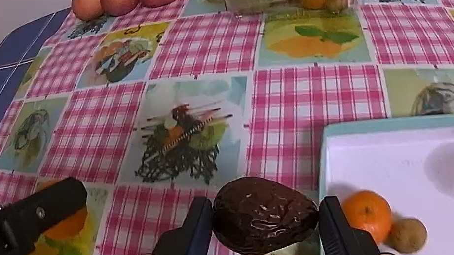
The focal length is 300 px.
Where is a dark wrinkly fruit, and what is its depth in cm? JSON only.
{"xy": [265, 216], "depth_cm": 11.3}
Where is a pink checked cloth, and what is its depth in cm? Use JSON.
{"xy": [303, 93], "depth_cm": 26.9}
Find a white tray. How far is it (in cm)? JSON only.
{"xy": [451, 142], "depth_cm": 21.8}
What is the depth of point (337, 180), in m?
0.221
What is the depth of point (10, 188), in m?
0.269
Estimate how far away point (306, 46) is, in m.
0.301
